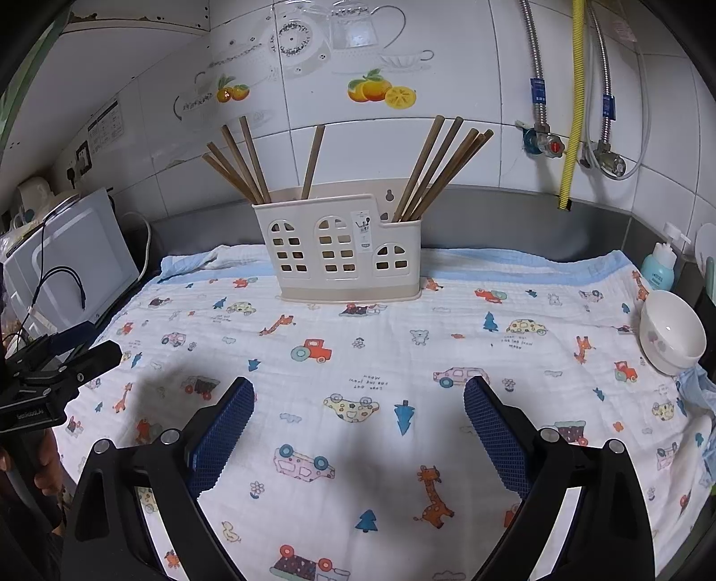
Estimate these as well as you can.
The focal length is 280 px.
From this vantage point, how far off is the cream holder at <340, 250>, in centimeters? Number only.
31.2

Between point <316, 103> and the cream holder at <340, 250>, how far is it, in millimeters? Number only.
249

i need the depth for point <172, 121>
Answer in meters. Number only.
0.350

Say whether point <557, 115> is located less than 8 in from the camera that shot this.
No.

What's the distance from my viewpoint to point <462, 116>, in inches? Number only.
12.5

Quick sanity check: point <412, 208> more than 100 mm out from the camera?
Yes.

